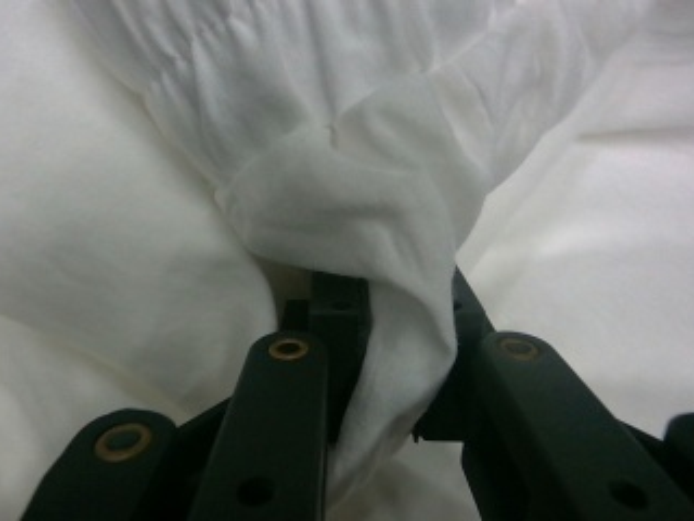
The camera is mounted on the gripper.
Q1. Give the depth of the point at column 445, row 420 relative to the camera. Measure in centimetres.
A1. 8.0

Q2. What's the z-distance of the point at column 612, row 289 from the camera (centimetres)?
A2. 14.0

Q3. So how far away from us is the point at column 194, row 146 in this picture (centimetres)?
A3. 11.3

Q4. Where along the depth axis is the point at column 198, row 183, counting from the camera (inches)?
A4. 4.6

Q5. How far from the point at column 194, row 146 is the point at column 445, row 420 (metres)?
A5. 0.083

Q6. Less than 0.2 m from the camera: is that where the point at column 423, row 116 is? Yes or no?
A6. yes

